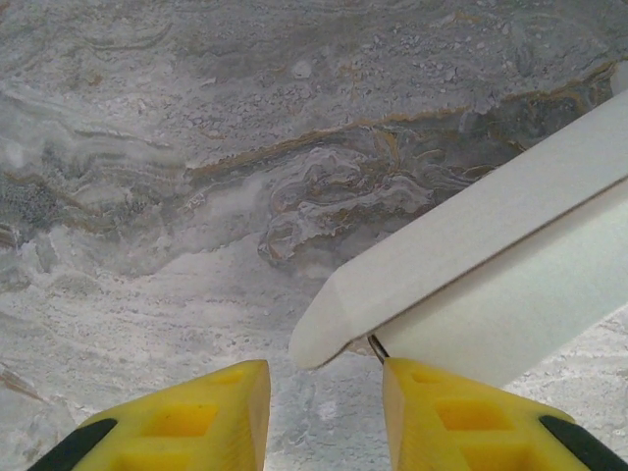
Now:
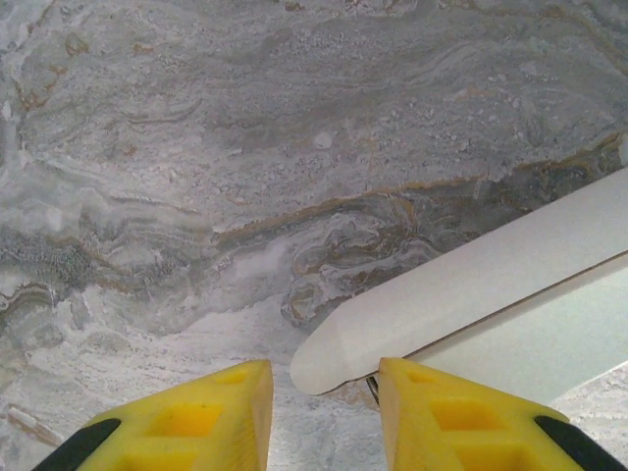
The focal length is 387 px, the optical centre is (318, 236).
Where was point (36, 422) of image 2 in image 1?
[5, 369]
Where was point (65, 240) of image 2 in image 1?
[27, 178]
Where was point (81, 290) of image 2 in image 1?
[47, 231]
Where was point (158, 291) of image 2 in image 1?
[129, 231]
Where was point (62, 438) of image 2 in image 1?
[32, 385]
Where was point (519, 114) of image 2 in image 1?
[508, 41]
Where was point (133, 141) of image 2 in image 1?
[98, 70]
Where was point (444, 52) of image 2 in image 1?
out of view
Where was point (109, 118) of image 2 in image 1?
[71, 44]
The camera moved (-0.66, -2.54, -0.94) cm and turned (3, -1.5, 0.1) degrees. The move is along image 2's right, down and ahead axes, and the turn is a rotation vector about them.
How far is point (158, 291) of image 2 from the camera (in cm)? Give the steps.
Same point in image 1: (129, 231)
Lens distortion: small
With the camera's turn undone = (129, 231) rotated by (-3, 1.5, -0.1) degrees = (141, 252)
Parallax in y = 252 − 291 = -39 px
Pixels from centre = 252 − 236 = 16 px
Depth = (focal length × move down − pixels from centre × move ahead) / parallax = (387 × (-2.54) − 16 × (-0.94)) / (-39) = (-982.98 − (-15.04)) / (-39) = -967.94 / (-39) = 24.8 cm
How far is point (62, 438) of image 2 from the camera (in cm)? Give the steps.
Same point in image 1: (32, 385)
Lens distortion: small
With the camera's turn undone = (32, 385) rotated by (-3, 1.5, -0.1) degrees = (42, 406)
Parallax in y = 406 − 438 = -32 px
Pixels from centre = 406 − 236 = 170 px
Depth = (focal length × move down − pixels from centre × move ahead) / parallax = (387 × (-2.54) − 170 × (-0.94)) / (-32) = (-982.98 − (-159.8)) / (-32) = -823.18 / (-32) = 25.7 cm
